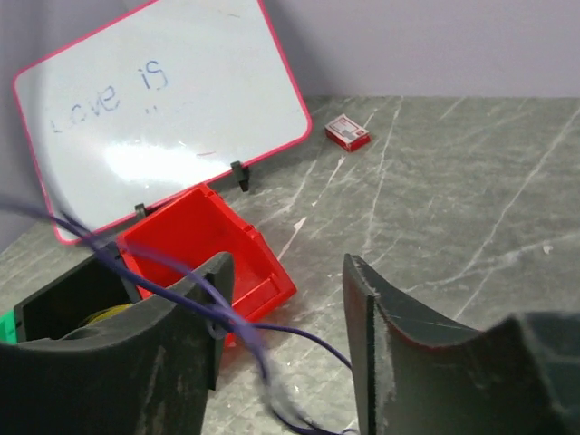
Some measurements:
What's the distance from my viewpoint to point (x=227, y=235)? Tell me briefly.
The range from the camera to point (x=227, y=235) is 0.486 metres.
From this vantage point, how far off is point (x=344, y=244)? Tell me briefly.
The estimated depth of point (x=344, y=244) from the camera is 0.441 metres.
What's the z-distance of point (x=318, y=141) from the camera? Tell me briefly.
In this image, the depth of point (x=318, y=141) is roughly 0.598 metres.
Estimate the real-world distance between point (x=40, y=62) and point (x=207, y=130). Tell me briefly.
The 3D distance between point (x=40, y=62) and point (x=207, y=130) comes to 0.312 metres.
